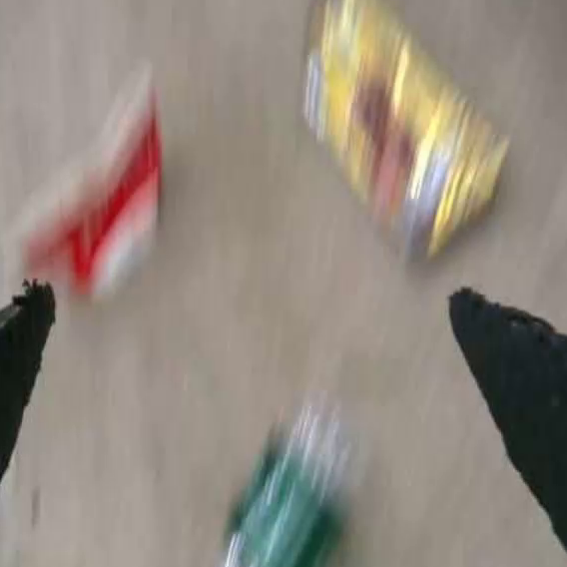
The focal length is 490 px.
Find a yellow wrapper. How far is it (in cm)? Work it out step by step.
Position in the image: (398, 154)
Opposite edges: (310, 20), (473, 218)
Size in the image = sqrt((473 - 310)**2 + (218 - 20)**2) = 256 px
Physical size ~ 19.3 cm
Depth = focal length * physical size / size in the image = 490 * 19.3 / 256 = 36.9 cm
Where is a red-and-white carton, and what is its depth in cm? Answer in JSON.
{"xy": [99, 207], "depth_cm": 44.3}
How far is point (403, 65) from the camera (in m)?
0.371
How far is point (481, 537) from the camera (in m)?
0.282
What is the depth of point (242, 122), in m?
0.424
